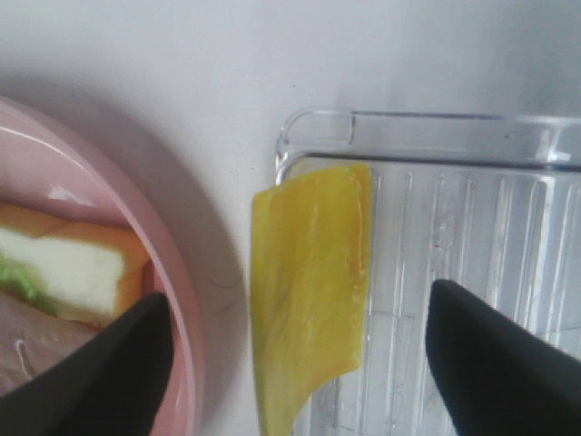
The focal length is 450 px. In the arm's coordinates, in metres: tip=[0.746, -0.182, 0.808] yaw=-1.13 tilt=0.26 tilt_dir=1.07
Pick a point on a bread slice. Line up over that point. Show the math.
Bread slice: at (77, 270)
Going straight down, the gripper lands at: (293, 315)
Error right in the picture ≈ -0.085 m
Error up in the picture ≈ -0.003 m
Picture right, in the arm's axes = (cos(yaw), sin(yaw)) = (cos(-1.13), sin(-1.13)) = (0.427, -0.904)
Picture up, in the arm's axes = (-sin(yaw), cos(yaw)) = (0.904, 0.427)
Move = error right × picture right + error up × picture up = -0.085 × (0.427, -0.904) + (-0.003) × (0.904, 0.427) = (-0.039, 0.076) m
Goal = tip + move = (0.746, -0.182) + (-0.039, 0.076) = (0.707, -0.106) m
Length of the move = √((-0.039)² + 0.076²) = 0.085 m
Lined up before moving (within 0.02 m)? 0.085 ≥ 0.02, so no
